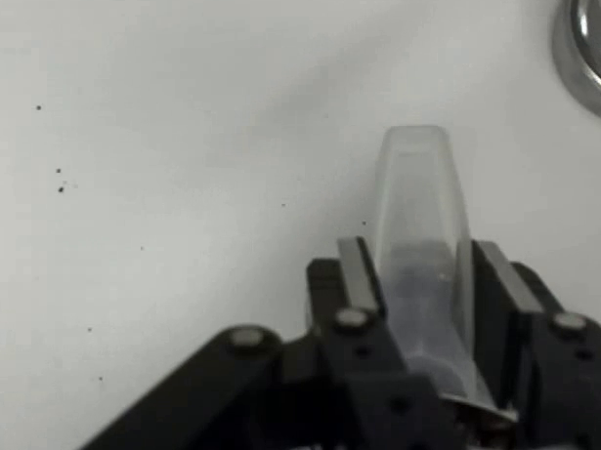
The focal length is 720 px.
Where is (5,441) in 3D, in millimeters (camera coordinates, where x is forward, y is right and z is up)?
(358, -148, -109)

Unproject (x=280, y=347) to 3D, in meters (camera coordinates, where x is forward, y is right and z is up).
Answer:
(0.122, -0.003, -0.021)

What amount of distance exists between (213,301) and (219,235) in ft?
0.109

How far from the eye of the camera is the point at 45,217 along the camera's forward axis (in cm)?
37.2

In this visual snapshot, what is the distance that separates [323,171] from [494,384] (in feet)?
0.756

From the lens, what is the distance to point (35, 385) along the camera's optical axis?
361 mm

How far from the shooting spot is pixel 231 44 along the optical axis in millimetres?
376

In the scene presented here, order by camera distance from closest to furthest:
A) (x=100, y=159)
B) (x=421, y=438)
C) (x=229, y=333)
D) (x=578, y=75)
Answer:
(x=421, y=438) → (x=229, y=333) → (x=578, y=75) → (x=100, y=159)

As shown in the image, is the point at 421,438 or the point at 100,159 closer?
the point at 421,438

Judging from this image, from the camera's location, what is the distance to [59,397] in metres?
0.359

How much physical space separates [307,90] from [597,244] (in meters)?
0.162

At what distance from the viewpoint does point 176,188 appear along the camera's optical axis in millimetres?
369

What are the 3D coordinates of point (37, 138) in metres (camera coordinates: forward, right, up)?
(0.377, -0.140, 0.046)

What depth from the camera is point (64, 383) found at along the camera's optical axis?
1.182ft

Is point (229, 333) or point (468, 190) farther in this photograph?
point (468, 190)

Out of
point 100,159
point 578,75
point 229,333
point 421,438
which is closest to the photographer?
point 421,438

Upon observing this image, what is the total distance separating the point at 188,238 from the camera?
14.39 inches

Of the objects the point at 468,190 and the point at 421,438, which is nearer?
the point at 421,438

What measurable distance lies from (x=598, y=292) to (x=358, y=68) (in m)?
0.161

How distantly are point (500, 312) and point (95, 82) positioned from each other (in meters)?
0.297

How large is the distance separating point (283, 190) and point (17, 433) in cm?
18.1

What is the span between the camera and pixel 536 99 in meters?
0.362

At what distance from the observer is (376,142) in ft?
1.192
